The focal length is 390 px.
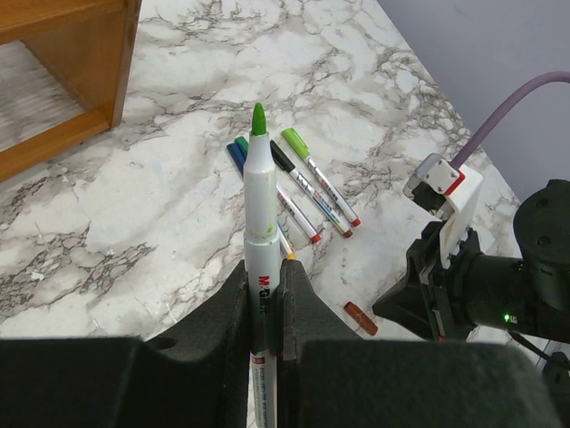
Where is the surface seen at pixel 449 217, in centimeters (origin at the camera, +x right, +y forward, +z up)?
(12.1, 28.6, -0.2)

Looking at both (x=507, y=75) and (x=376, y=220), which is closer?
(x=376, y=220)

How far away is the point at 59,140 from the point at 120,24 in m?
0.12

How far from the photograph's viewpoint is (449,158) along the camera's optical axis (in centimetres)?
60.4

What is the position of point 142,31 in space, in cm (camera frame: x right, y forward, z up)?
(-15.8, 43.7, 20.2)

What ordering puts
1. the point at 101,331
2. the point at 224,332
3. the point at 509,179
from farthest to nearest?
the point at 509,179 > the point at 101,331 > the point at 224,332

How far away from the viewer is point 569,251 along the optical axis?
0.664ft

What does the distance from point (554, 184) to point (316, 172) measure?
0.864 feet

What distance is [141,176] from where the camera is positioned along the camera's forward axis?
0.37m

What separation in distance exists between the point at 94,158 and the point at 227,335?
1.086 ft

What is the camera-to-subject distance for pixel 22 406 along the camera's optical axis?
3.1cm

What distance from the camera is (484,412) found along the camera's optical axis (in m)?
0.03

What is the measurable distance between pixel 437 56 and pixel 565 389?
0.55 meters

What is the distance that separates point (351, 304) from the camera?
0.41 meters

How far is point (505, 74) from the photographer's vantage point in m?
0.63

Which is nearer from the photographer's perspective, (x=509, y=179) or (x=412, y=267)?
(x=412, y=267)

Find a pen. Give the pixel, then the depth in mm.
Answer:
(260, 198), 98 mm

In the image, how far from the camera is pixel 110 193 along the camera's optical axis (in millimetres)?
352
